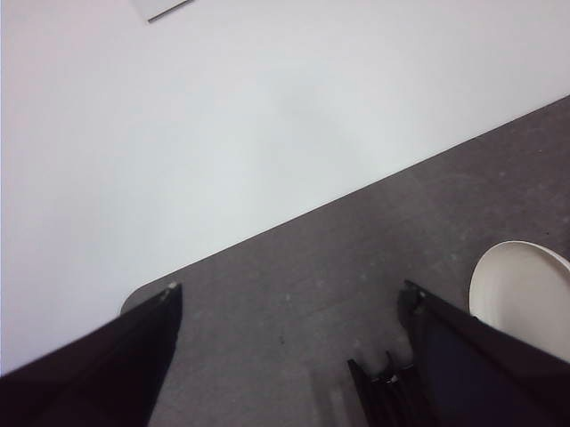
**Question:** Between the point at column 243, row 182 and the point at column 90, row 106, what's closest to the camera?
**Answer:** The point at column 90, row 106

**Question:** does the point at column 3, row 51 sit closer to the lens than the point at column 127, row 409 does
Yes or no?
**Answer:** No

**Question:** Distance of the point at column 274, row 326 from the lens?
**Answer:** 71.3 centimetres

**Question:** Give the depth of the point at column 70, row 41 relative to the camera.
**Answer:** 63.3 centimetres

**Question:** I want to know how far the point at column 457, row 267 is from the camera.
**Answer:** 66.6 centimetres

